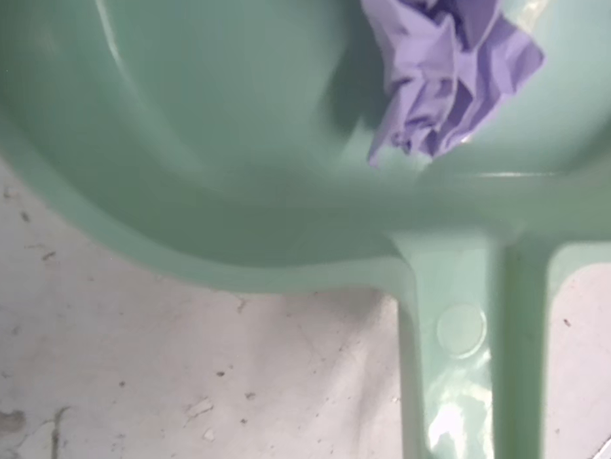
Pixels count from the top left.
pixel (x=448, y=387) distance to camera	7.9cm.
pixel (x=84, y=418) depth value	12.8cm.
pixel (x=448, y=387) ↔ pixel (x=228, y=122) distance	6.5cm.
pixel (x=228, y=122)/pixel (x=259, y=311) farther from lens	Pixel (x=259, y=311).
